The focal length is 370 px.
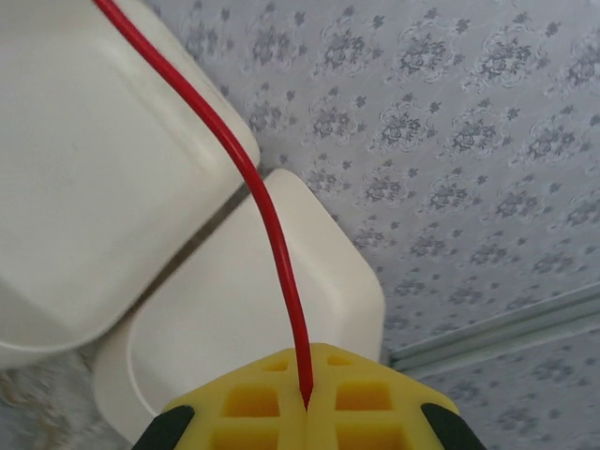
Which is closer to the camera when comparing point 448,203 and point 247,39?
point 247,39

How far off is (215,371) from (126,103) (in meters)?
0.322

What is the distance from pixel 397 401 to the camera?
6.4 centimetres

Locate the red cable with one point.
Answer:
[272,225]

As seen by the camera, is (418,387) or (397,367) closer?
(418,387)

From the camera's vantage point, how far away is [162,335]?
0.331 meters

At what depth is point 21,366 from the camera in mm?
229

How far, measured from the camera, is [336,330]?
0.540m

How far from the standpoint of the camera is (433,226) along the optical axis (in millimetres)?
521

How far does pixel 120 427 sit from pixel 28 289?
12.1 centimetres

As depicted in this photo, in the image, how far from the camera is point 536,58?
1.262 feet

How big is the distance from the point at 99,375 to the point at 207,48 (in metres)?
0.375

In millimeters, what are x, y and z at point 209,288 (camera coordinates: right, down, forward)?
(-100, 68, 399)

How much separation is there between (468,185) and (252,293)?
0.311 m

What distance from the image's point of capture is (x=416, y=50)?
15.85 inches

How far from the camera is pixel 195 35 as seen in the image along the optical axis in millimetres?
439

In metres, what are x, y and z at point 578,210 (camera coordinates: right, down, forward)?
(0.357, -0.019, 0.466)
